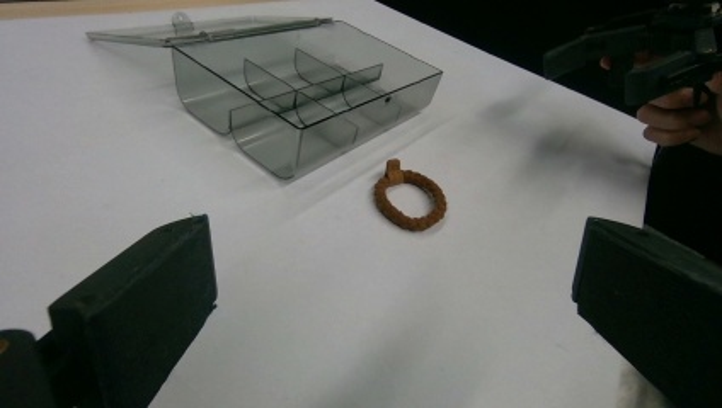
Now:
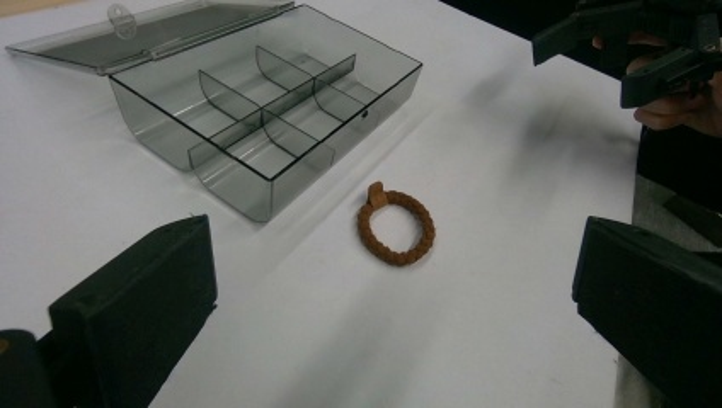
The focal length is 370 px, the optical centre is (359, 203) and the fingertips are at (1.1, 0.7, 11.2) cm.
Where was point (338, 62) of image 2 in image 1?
[366, 67]
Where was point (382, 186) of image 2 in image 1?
[399, 163]
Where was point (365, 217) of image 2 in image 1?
[382, 186]
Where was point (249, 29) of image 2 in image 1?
[291, 33]
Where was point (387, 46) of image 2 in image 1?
[411, 56]
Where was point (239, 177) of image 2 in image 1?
[272, 142]
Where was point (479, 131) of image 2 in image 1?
[492, 139]
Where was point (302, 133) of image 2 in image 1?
[328, 110]
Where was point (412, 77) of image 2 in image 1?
[432, 81]
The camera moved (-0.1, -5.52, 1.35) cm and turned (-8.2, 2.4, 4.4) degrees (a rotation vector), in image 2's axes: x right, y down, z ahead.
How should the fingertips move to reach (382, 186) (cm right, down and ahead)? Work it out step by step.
Match in image 1: (399, 163)
Lens distortion: small
Without the rotation = (399, 163) rotated by (8.2, -2.4, -4.4) degrees = (379, 106)
Disparity in y = 106 - 186 = -80 px
Pixels from centre = 106 - 203 = -97 px
Depth = (focal length · move down - pixels from centre · move ahead) / disparity = (370 · (-5.52) - (-97) · 1.35) / (-80) = (-2042.4 - (-130.95)) / (-80) = -1911.45 / (-80) = 23.9 cm
Right of the camera = (x - centre x) · depth / focal length = (382 - 359) · 23.9 / 370 = 1.5 cm
Down from the camera = (y - centre y) · depth / focal length = (186 - 203) · 23.9 / 370 = -1.1 cm
Offset = (right, down, depth) - fingertips = (1.5, -1.1, 23.9) - (1.1, 0.7, 11.2) = (0.4, -1.8, 12.7) cm
Between the fingers? no
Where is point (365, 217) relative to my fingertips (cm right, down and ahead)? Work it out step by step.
Match in image 1: (382, 186)
Lens distortion: small
Without the rotation = (382, 186) rotated by (8.2, -2.4, -4.4) degrees = (363, 131)
Disparity in y = 131 - 217 = -86 px
Pixels from centre = 131 - 203 = -72 px
Depth = (focal length · move down - pixels from centre · move ahead) / disparity = (370 · (-5.52) - (-72) · 1.35) / (-86) = (-2042.4 - (-97.2)) / (-86) = -1945.2 / (-86) = 22.6 cm
Right of the camera = (x - centre x) · depth / focal length = (365 - 359) · 22.6 / 370 = 0.4 cm
Down from the camera = (y - centre y) · depth / focal length = (217 - 203) · 22.6 / 370 = 0.9 cm
Offset = (right, down, depth) - fingertips = (0.4, 0.9, 22.6) - (1.1, 0.7, 11.2) = (-0.7, 0.2, 11.4) cm
Between the fingers? no
